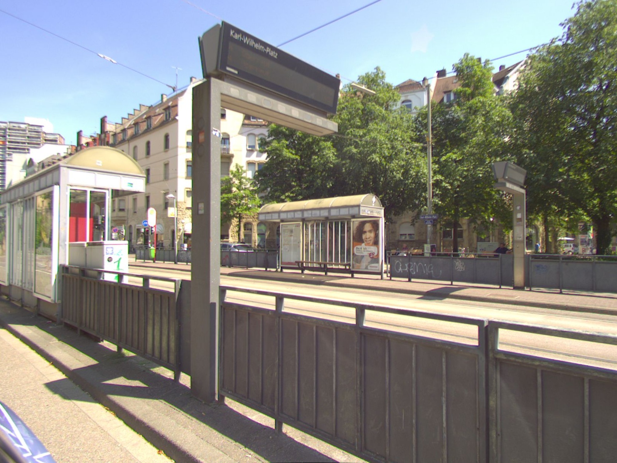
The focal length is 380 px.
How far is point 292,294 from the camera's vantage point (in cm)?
1093

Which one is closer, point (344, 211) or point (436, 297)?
point (436, 297)

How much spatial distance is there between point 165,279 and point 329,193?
13.9 m

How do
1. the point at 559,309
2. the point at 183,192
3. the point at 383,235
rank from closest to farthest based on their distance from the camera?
the point at 559,309, the point at 383,235, the point at 183,192

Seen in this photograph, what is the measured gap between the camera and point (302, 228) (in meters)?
16.1

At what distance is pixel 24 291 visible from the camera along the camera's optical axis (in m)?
7.89

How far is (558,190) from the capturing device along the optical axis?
18289 mm

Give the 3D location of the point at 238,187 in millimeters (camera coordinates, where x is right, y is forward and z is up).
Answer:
(-7525, 41559, 4639)

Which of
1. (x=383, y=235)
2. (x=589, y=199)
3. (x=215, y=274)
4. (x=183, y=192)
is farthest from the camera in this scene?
(x=183, y=192)

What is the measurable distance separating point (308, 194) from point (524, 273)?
710 inches

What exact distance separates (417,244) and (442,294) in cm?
3359

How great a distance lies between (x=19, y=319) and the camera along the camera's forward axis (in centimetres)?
703

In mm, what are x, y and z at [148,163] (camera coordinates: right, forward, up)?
(-20335, 49335, 8462)

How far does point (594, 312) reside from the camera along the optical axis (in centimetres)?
769

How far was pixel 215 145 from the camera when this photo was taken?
3208mm

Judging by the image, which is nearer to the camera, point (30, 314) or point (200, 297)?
point (30, 314)

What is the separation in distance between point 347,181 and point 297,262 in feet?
36.7

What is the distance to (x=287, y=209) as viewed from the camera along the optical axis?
14.9 meters

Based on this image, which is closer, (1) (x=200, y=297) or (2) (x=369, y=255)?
(1) (x=200, y=297)

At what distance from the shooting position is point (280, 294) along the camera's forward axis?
10875mm

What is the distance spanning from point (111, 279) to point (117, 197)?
3445mm

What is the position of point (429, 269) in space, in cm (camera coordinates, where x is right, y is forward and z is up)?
(383, 1216, -116)

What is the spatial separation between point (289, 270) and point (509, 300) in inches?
372
